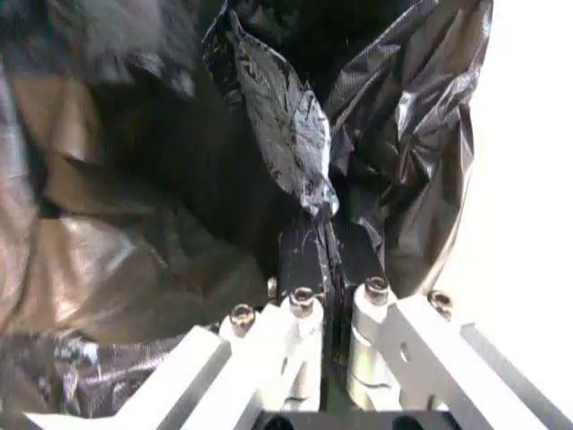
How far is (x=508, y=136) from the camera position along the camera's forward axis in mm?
232

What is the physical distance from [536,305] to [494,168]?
0.361 ft

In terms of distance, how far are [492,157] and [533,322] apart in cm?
13.1

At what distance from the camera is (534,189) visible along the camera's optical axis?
23.8 centimetres

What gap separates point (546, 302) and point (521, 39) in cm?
17.7

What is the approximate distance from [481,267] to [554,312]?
7.4 cm

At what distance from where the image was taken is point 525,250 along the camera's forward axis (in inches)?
9.97

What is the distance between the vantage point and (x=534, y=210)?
0.797 feet

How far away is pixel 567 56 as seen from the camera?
210 millimetres

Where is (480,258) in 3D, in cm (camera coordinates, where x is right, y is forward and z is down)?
(18.0, 26.2, 2.8)

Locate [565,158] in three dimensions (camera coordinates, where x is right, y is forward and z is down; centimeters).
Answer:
(22.5, 22.8, -3.5)

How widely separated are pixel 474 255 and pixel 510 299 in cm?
4.9

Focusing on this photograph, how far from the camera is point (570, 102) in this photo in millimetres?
217

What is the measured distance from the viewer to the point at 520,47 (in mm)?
214

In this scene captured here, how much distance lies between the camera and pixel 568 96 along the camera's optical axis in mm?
216

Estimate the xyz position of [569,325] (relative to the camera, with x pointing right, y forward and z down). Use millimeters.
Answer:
(264, 264, 75)

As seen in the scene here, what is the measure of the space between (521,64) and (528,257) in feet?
0.410

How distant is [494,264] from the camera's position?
0.261m
